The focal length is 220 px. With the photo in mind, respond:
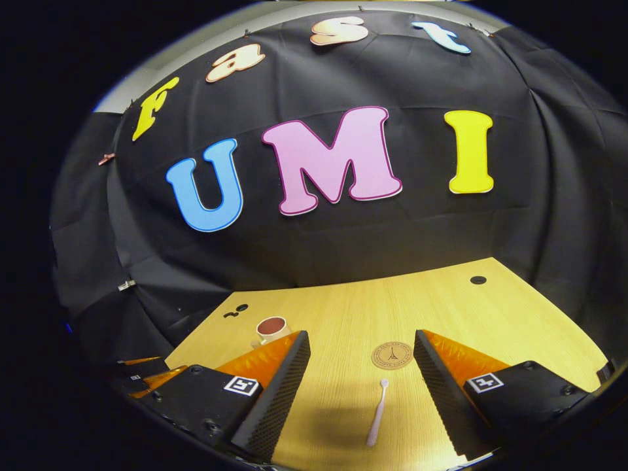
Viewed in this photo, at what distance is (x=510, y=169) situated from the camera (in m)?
0.437

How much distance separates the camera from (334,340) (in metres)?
0.455

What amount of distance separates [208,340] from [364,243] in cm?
64.7

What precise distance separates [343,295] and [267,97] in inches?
29.79

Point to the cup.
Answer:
[271, 328]

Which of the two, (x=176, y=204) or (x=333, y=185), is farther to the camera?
(x=176, y=204)

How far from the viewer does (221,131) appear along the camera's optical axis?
1.789 ft

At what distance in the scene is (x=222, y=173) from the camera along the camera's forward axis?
59.7 centimetres

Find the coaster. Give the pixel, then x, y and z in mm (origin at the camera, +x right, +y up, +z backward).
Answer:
[392,355], at (150, -281, -345)

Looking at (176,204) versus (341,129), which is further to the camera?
(176,204)

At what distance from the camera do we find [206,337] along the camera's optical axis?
577 mm

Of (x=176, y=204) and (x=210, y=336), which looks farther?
(x=176, y=204)

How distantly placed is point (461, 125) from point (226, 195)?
76.9 centimetres

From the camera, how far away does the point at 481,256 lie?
1.930 feet

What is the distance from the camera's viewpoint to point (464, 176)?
501mm

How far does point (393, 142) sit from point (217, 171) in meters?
0.538

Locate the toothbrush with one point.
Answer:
(379,413)

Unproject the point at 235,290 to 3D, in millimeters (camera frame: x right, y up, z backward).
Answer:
(-359, -269, -874)

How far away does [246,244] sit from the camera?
0.720m

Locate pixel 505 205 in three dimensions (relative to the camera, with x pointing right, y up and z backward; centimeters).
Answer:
(64.4, 12.7, -49.2)
